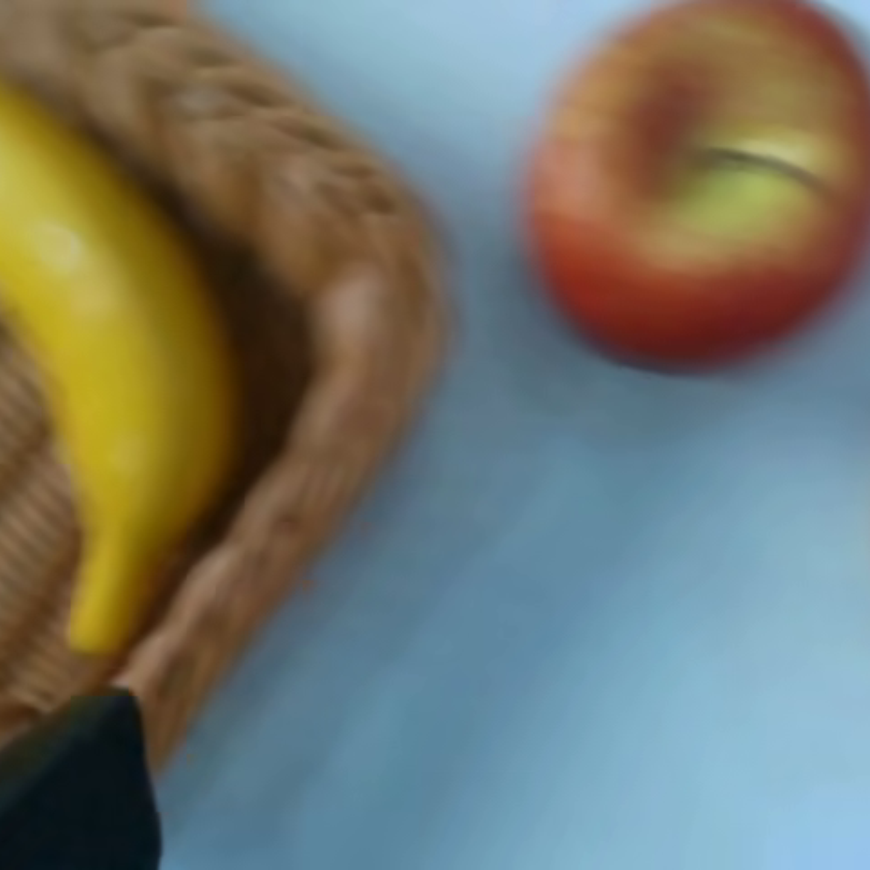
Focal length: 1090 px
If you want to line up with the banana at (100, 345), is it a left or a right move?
The banana at (100, 345)? left.
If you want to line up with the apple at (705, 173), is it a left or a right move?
The apple at (705, 173)? right.
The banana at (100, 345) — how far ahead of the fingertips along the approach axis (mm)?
Close to 133 mm.
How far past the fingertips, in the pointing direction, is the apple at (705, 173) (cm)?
About 11.6 cm.
